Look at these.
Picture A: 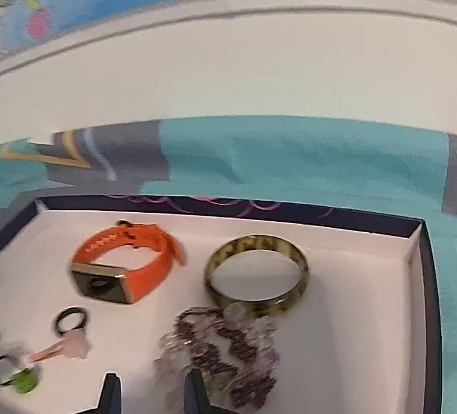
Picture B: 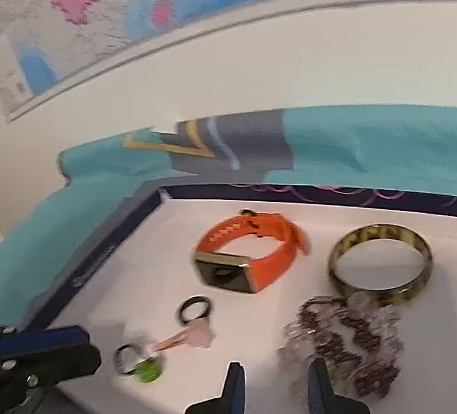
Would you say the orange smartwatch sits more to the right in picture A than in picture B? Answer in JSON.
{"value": "no"}

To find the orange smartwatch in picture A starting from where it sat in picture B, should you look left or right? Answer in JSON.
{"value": "left"}

